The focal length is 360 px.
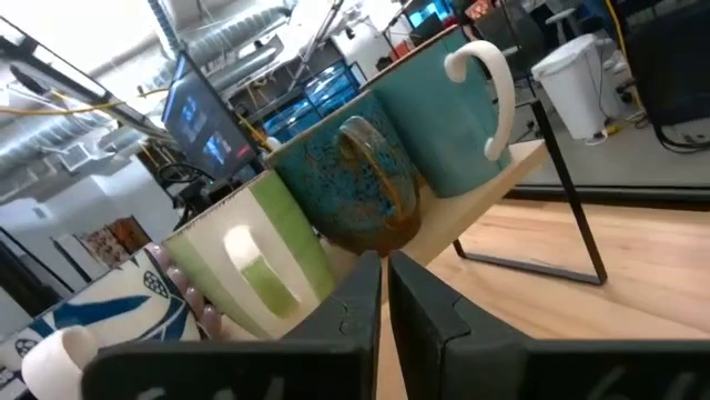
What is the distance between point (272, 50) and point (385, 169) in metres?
5.29

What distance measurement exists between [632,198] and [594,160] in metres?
2.37

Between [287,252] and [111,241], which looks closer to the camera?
[287,252]

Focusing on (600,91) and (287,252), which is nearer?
(287,252)

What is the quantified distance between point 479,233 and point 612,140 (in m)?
2.54

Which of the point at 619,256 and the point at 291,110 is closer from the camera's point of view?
the point at 619,256

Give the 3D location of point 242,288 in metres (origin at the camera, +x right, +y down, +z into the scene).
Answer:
(-0.064, 0.051, 0.214)

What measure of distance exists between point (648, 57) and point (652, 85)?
0.17 meters

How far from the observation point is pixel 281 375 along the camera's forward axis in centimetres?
3.6

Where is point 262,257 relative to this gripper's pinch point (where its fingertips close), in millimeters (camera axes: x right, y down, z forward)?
(-62, 14, 102)

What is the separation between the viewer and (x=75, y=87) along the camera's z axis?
264.4cm

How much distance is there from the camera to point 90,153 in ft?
13.79

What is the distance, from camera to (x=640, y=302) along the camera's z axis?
28.8 cm

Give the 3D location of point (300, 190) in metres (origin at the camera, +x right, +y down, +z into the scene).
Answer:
(-0.036, -0.008, 0.259)

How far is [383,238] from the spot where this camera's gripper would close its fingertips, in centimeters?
16.1

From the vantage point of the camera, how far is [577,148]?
2674mm

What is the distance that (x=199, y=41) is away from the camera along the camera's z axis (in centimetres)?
449.9

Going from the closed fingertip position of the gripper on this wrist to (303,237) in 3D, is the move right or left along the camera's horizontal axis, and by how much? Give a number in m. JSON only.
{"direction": "left", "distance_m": 0.042}

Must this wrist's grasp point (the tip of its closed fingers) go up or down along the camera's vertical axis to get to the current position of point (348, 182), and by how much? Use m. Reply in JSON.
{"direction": "up", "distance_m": 0.032}

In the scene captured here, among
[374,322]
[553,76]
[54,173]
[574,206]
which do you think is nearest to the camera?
[374,322]

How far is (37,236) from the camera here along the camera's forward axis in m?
4.35

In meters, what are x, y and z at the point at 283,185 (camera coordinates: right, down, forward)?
(-0.046, -0.012, 0.251)

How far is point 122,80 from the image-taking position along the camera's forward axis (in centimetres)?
422.2

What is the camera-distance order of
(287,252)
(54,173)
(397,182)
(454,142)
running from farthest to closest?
(54,173), (454,142), (397,182), (287,252)

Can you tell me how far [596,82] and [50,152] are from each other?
5.47 meters

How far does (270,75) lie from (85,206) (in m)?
2.91

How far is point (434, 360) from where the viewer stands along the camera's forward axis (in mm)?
64
